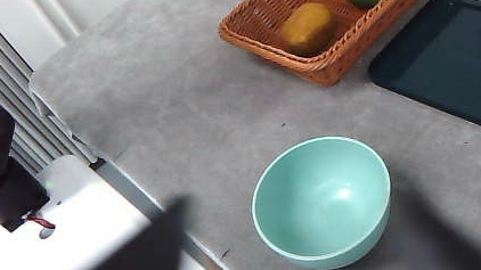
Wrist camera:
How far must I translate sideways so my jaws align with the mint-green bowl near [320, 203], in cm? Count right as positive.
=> +2.7
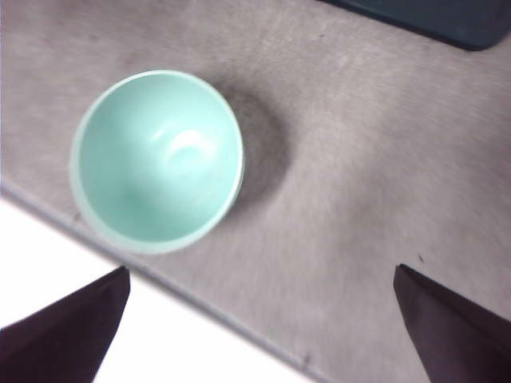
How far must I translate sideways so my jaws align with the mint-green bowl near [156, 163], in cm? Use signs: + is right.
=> -8.3
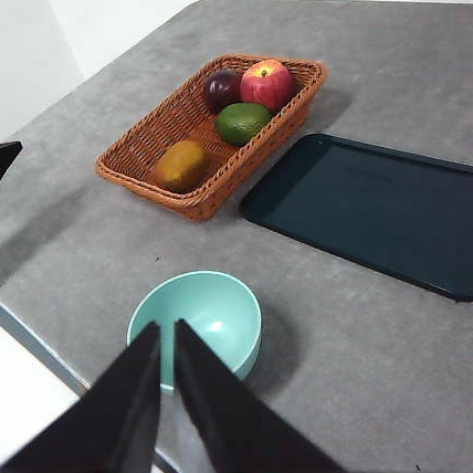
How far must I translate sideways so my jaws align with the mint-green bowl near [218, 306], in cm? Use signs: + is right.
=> +5.1
